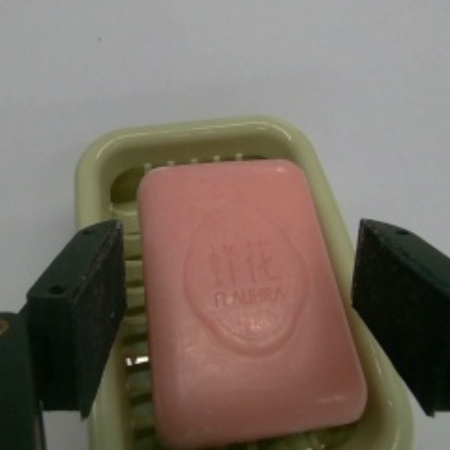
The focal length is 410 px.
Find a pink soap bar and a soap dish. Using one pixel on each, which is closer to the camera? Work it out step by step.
Pink soap bar: pixel (259, 379), depth ≈ 9.3 cm
Soap dish: pixel (248, 137), depth ≈ 14.9 cm
Depths: 9.3 < 14.9
Closer to the camera: pink soap bar
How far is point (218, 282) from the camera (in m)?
0.103
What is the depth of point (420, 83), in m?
0.206
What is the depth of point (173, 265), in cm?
10.6
